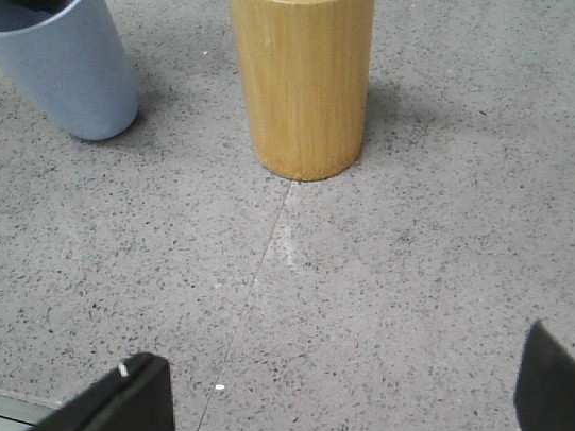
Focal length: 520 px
**Question:** For the hand to aim right at the matte light-blue tapered cup at (66, 58), up or down according to its camera? Answer in a sentence.
**Answer:** For pointing at the matte light-blue tapered cup at (66, 58), the required shift in the wrist image is up.

**Question:** For the fingers to point straight at the tall tan bamboo cylinder holder at (303, 48), how much horizontal and vertical travel is needed? Measure in cm. Answer in a sentence.
**Answer:** The lateral and vertical move bringing the gripper in line with the tall tan bamboo cylinder holder at (303, 48) is 1.9 cm left and 7.0 cm up.

**Question:** How far in front of the end effector tip, along its axis, is the matte light-blue tapered cup at (66, 58)? Measure in cm. Answer in a sentence.
**Answer:** Projected onto the approach axis, the distance from the fingertips to the matte light-blue tapered cup at (66, 58) comes to 23.4 cm.

